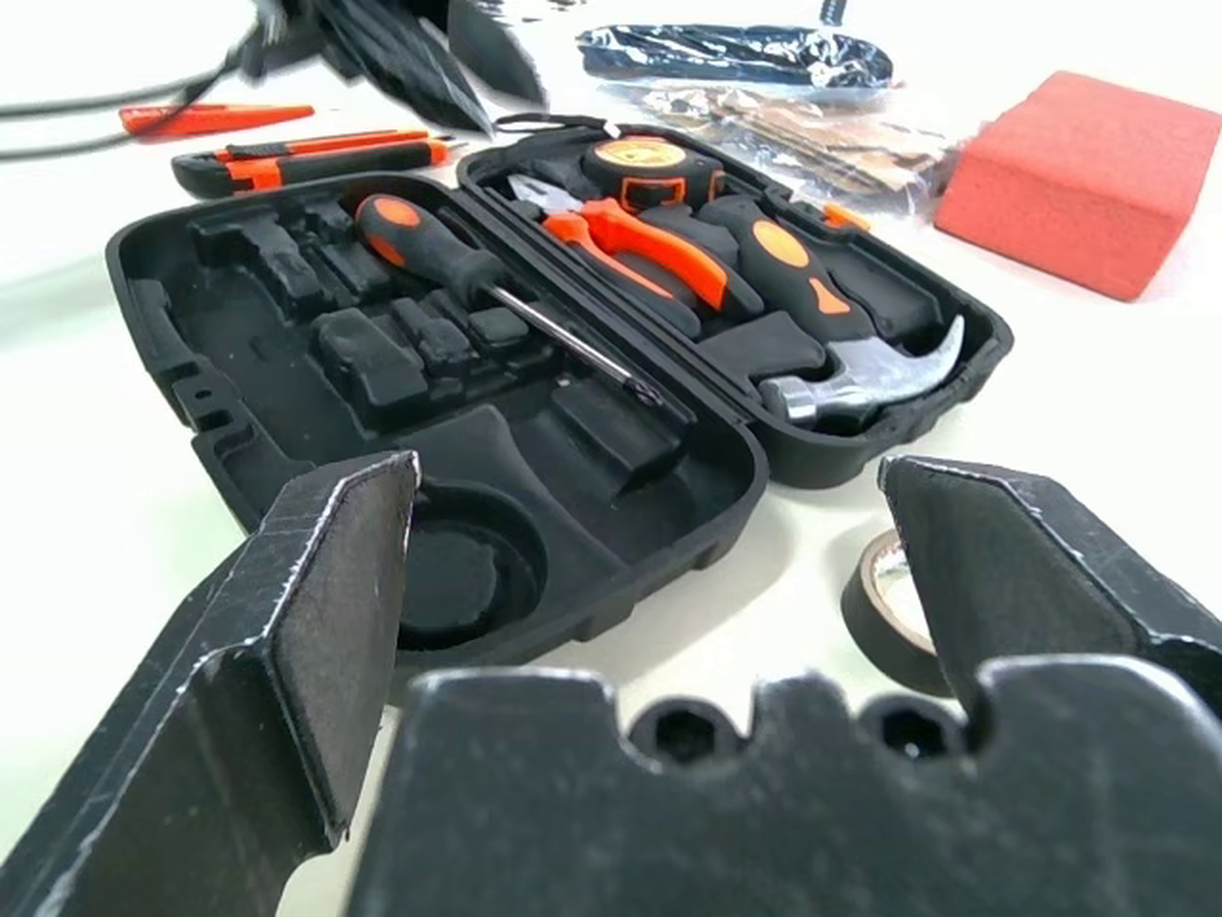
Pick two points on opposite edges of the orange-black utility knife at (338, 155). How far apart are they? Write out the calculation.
True span ≈ 13.9 cm
Endpoints: (178, 179), (442, 140)
Span in the image = √((442 − 178)² + (179 − 140)²) = 267 px
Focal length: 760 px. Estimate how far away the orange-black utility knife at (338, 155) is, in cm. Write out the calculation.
Distance from the camera = focal length × true span / span in the image = 760 × 13.9 / 267 = 39.6 cm
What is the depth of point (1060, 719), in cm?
4.8
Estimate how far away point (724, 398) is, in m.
0.251
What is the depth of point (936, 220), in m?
0.431
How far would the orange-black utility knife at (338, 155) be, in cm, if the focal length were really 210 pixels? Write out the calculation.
Distance from the camera = focal length × true span / span in the image = 210 × 13.9 / 267 = 10.9 cm
